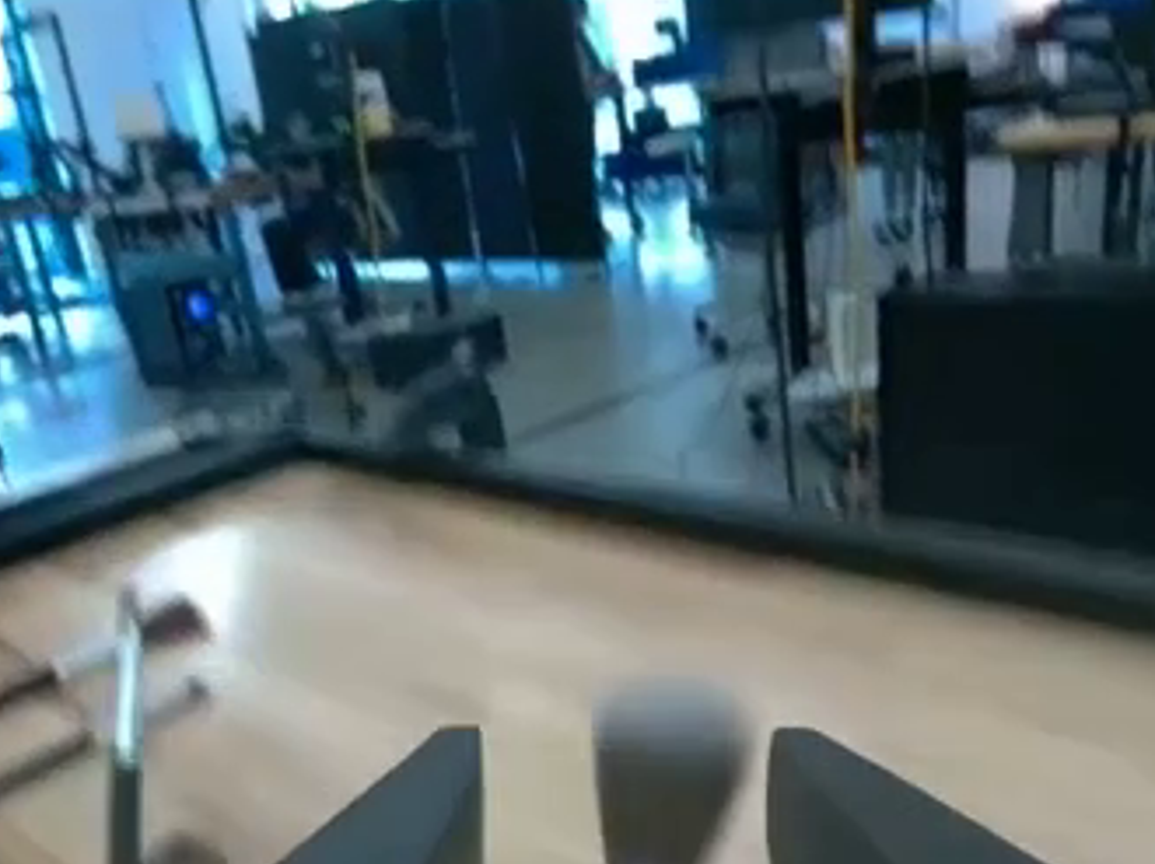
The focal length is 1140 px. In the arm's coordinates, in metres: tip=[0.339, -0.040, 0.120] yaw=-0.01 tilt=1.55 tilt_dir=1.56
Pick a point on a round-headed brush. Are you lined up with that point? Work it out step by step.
Round-headed brush: pixel (663, 788)
Spot straight below the gripper: below the picture
Error right in the picture ≈ 0.005 m
Error up in the picture ≈ 0.028 m
Picture right, in the arm's axes = (cos(yaw), sin(yaw)) = (cos(-0.01), sin(-0.01)) = (1.000, -0.010)
Picture up, in the arm's axes = (-sin(yaw), cos(yaw)) = (0.010, 1.000)
Move = error right × picture right + error up × picture up = 0.005 × (1.000, -0.010) + 0.028 × (0.010, 1.000) = (0.005, 0.028) m
New position = tip + move = (0.339, -0.040) + (0.005, 0.028) = (0.344, -0.012) m
Length of the move = √(0.005² + 0.028²) = 0.028 m
Lined up (within 0.02 m)? 0.028 ≥ 0.02, so no
